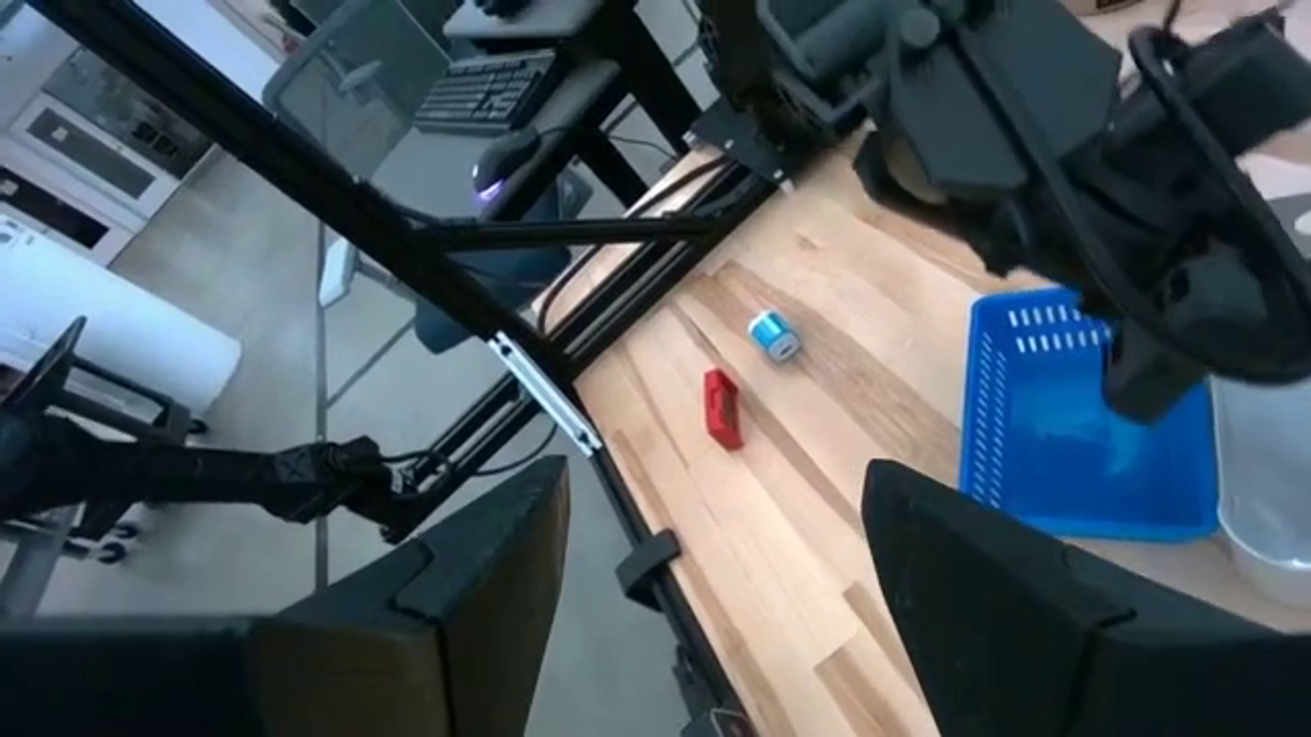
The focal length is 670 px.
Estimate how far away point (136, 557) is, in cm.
361.9
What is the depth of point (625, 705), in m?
1.446
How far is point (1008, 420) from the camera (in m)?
0.434
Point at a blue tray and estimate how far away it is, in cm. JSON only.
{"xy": [1090, 473], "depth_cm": 39.2}
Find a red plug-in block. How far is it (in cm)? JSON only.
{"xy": [722, 389], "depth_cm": 56.1}
